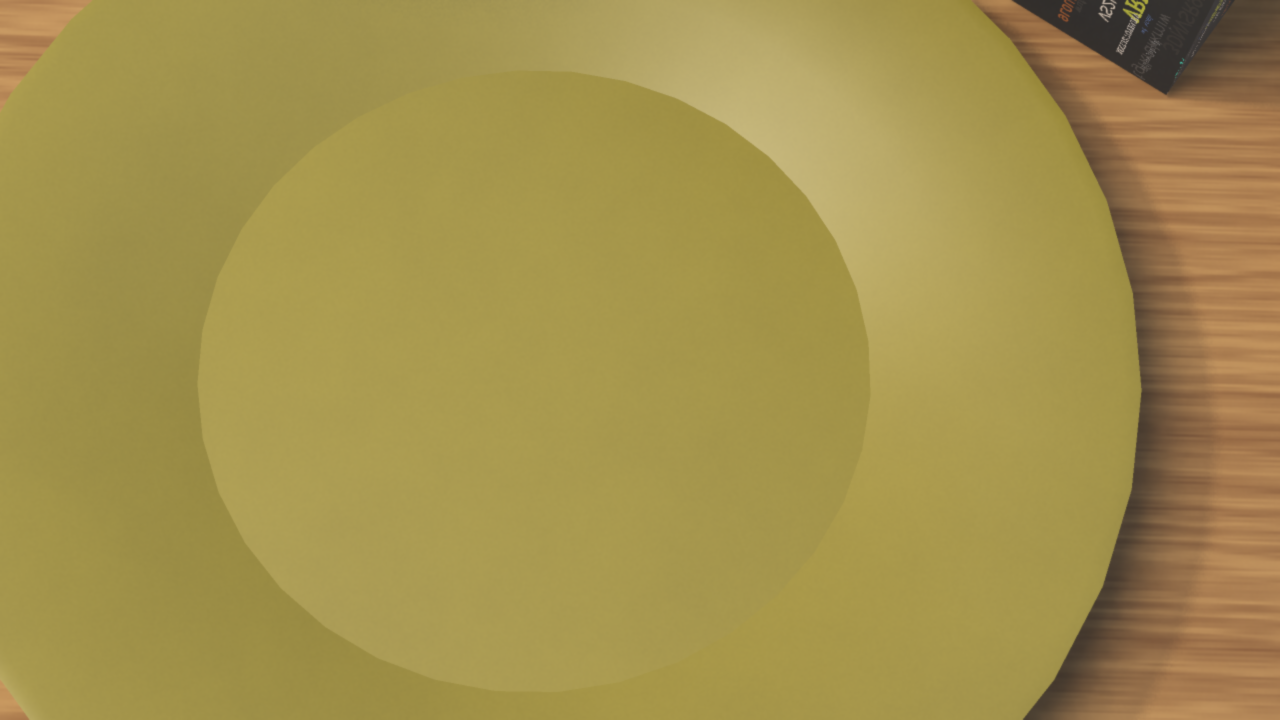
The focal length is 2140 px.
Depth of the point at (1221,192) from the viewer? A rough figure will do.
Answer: roughly 412mm
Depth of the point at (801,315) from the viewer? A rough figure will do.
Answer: roughly 395mm
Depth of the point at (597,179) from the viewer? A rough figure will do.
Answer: roughly 405mm
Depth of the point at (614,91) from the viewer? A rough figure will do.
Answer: roughly 412mm
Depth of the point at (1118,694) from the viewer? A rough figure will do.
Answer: roughly 374mm
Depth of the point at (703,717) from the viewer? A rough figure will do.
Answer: roughly 361mm
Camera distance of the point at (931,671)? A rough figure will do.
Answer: roughly 359mm
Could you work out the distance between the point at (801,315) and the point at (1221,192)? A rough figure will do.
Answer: roughly 87mm
